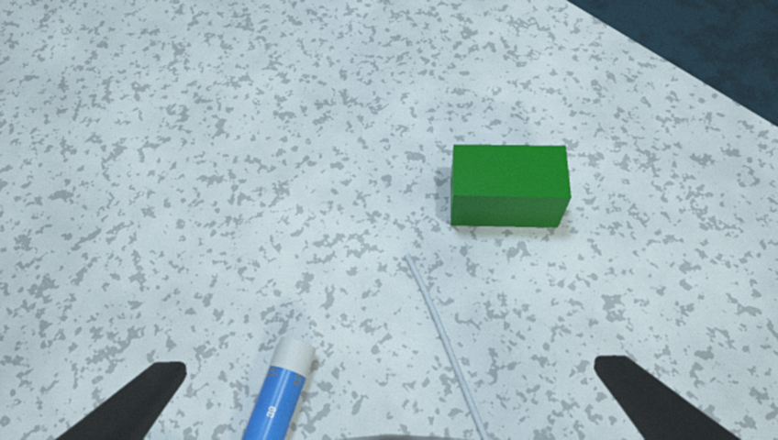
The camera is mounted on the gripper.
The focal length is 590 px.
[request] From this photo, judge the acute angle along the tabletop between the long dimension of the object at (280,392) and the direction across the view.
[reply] ~73 degrees.
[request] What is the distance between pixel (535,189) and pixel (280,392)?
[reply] ~17.9 cm.
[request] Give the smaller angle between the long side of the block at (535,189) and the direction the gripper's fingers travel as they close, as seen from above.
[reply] ~4 degrees.
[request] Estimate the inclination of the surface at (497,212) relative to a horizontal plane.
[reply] ~90 degrees.
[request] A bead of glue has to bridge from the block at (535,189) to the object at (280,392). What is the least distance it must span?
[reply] ~11.2 cm.
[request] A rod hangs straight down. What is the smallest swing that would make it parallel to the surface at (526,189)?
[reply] ~90 degrees.
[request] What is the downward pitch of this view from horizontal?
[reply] ~62 degrees.
